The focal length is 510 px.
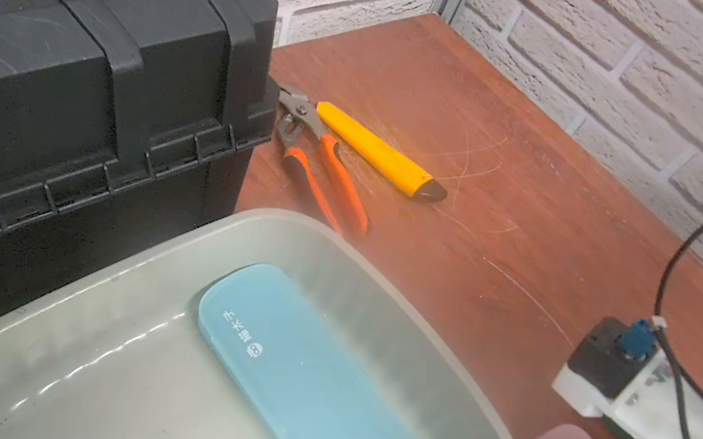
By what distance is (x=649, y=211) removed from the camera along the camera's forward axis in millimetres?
639

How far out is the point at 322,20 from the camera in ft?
2.17

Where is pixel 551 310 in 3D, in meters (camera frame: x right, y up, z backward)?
(0.178, -0.082, -0.483)

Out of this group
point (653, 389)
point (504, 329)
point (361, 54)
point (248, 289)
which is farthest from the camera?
point (361, 54)

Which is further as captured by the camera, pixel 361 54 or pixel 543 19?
pixel 543 19

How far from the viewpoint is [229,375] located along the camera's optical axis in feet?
1.07

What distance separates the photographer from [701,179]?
2.147ft

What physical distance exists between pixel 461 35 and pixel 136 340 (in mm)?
661

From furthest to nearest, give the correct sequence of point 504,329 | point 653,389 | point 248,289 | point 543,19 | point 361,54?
point 543,19
point 361,54
point 504,329
point 248,289
point 653,389

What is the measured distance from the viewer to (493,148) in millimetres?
616

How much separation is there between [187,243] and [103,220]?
52 mm

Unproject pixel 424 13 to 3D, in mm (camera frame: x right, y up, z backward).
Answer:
(96, 271, -801)

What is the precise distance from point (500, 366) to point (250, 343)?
212 mm

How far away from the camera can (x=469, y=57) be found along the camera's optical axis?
2.395 feet

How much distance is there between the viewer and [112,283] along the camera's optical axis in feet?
0.93

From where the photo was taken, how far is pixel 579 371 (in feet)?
0.94

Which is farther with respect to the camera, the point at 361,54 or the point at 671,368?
the point at 361,54

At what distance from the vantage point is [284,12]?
1.995ft

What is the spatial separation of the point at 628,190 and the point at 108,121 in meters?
0.59

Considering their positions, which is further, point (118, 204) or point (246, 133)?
point (246, 133)

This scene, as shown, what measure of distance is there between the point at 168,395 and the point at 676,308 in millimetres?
505

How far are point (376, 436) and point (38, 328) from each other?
0.22 metres

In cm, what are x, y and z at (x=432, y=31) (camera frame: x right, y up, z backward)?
(10.0, 22.9, -74.1)
